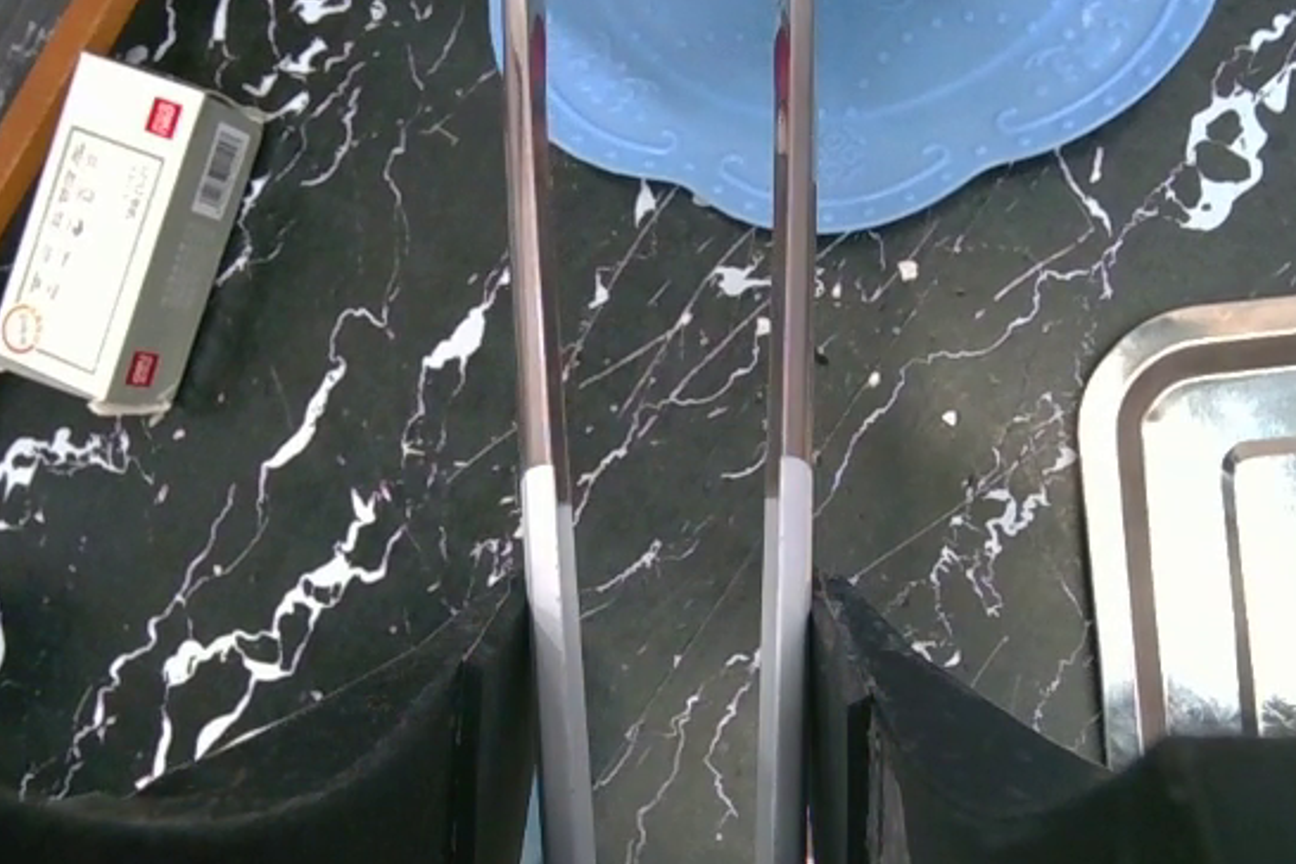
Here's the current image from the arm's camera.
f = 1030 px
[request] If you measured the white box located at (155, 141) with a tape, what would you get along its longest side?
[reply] 11.2 cm
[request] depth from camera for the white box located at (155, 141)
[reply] 34.6 cm
